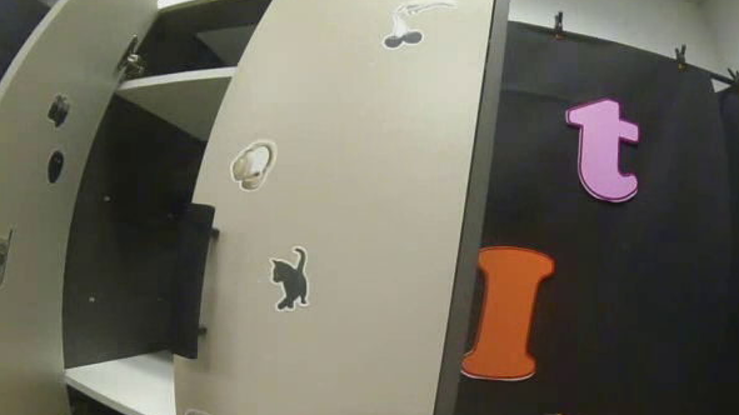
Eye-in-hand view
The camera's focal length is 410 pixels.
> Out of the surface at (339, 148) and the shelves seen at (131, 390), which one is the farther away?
the shelves seen at (131, 390)
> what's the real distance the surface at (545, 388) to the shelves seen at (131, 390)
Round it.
76 cm
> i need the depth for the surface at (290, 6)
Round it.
41 cm
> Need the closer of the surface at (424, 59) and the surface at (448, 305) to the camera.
the surface at (448, 305)
